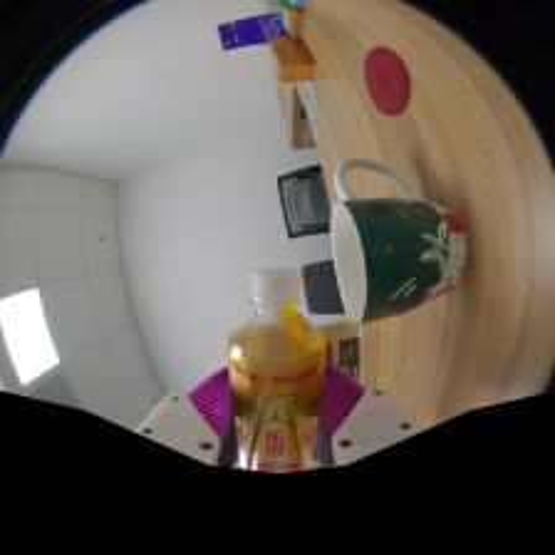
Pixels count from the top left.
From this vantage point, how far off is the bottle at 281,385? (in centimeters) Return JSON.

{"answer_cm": 9.1}

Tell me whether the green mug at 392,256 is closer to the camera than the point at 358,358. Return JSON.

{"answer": true}

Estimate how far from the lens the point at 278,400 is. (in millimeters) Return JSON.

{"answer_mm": 92}

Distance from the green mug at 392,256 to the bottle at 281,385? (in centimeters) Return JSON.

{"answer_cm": 8.3}

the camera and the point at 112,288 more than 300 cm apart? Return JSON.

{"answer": false}

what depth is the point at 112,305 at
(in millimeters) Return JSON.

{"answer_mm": 1572}

